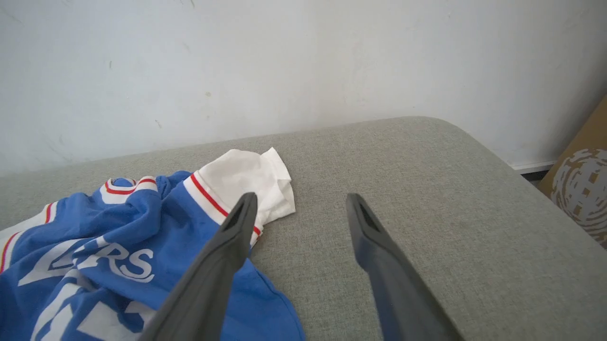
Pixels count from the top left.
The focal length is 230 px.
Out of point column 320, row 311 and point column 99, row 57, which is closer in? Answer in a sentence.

Between point column 99, row 57 and point column 320, row 311, the nearer to the camera turns out to be point column 320, row 311.

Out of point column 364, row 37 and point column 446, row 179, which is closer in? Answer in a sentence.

Between point column 446, row 179 and point column 364, row 37, the nearer to the camera turns out to be point column 446, row 179.

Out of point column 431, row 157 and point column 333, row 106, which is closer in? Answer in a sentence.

Between point column 333, row 106 and point column 431, row 157, the nearer to the camera turns out to be point column 431, row 157.

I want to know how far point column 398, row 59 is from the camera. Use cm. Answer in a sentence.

Looking through the camera, point column 398, row 59 is about 44.8 cm away.

